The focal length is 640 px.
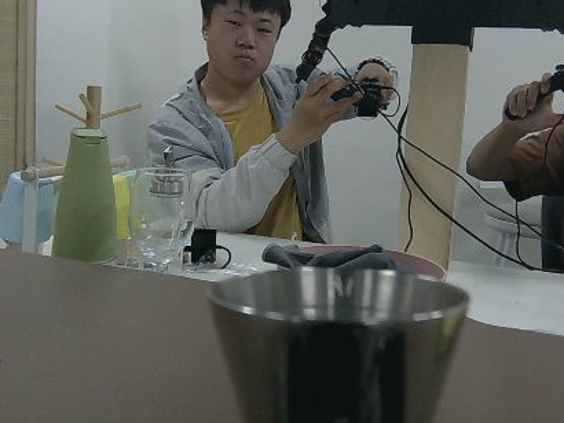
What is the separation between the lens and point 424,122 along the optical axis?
1124mm

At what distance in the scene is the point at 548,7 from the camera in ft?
3.41

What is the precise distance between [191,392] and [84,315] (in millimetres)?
159

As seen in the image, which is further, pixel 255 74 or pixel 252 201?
pixel 255 74

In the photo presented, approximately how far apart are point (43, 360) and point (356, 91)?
3.004ft

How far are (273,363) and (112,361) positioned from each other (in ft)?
0.74

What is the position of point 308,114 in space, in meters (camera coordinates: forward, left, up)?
(1.240, -0.052, 0.189)

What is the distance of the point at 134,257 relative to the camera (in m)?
0.74

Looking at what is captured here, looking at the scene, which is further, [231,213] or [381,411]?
[231,213]

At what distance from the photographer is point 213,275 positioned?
0.97 m

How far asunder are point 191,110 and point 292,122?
0.26 metres

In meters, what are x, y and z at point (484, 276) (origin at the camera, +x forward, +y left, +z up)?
(1.130, -0.354, -0.114)

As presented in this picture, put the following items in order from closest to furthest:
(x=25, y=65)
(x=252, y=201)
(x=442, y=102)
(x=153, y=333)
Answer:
(x=153, y=333) < (x=442, y=102) < (x=252, y=201) < (x=25, y=65)

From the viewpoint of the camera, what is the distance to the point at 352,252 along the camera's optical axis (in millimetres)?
769

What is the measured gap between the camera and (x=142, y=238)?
0.73 metres

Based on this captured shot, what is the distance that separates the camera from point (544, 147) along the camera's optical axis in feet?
5.03

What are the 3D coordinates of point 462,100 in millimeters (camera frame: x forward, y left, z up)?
(1122, -318, 195)

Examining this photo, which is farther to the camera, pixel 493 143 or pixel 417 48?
pixel 493 143

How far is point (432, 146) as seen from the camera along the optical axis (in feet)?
3.69

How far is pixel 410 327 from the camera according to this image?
226 millimetres

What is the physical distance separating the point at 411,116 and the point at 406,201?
0.500ft

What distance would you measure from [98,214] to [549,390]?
1.648 ft

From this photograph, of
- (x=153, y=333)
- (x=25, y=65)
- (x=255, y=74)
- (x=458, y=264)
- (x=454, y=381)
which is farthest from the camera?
(x=25, y=65)
